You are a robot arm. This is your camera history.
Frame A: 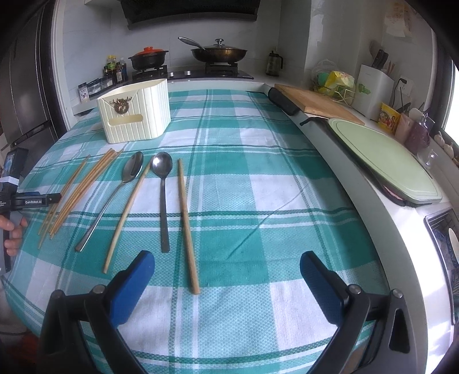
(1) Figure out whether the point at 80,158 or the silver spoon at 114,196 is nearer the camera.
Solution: the silver spoon at 114,196
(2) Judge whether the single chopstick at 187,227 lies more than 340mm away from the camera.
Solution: nope
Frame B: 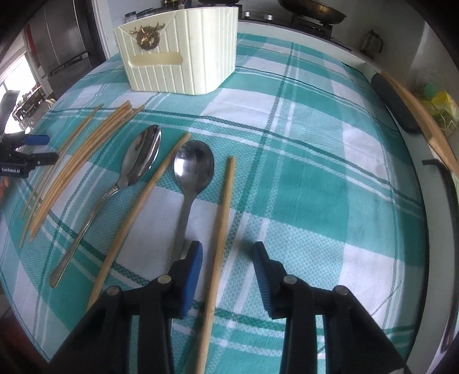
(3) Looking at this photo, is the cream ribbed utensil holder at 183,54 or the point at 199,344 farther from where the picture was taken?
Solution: the cream ribbed utensil holder at 183,54
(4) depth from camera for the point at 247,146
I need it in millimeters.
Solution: 169mm
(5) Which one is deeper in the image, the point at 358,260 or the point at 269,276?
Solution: the point at 358,260
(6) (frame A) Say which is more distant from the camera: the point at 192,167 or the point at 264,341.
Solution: the point at 192,167
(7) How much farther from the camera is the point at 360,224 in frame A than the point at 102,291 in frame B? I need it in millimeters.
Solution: 110mm
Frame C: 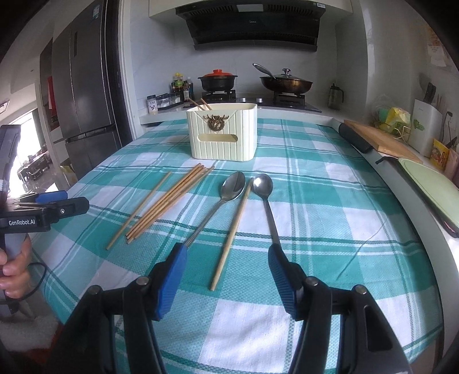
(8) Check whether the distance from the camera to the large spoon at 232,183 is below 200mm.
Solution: nope
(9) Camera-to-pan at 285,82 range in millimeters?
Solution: 762mm
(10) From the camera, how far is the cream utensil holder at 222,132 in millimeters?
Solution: 381mm
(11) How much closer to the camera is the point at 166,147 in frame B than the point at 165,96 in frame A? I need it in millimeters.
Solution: 188mm
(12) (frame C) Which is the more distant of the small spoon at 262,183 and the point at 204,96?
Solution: the point at 204,96
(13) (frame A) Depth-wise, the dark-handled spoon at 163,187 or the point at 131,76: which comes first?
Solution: the dark-handled spoon at 163,187
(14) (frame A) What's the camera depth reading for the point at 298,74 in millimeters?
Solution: 730mm
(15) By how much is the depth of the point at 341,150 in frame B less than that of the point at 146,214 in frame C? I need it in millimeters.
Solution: 104mm
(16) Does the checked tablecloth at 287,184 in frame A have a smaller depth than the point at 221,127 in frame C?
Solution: yep
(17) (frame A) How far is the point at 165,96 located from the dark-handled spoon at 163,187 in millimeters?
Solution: 254mm
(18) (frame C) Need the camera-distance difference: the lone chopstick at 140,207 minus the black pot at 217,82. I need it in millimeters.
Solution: -591mm
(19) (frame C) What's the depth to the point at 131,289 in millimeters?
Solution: 66mm
